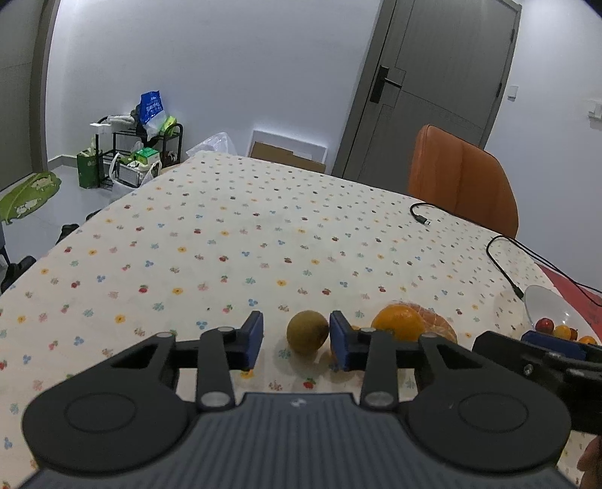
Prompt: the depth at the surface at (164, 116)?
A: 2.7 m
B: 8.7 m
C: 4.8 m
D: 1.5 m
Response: D

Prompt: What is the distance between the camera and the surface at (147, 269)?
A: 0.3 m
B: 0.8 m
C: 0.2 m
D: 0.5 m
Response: C

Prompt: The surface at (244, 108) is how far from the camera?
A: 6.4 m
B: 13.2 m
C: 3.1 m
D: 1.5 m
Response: D

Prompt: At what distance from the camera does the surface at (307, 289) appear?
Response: 0.2 m.

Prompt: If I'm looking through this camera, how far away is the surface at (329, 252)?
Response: 0.3 m.

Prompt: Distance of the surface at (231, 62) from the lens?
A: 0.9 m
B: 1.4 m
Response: B

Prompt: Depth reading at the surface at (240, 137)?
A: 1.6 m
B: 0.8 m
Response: A

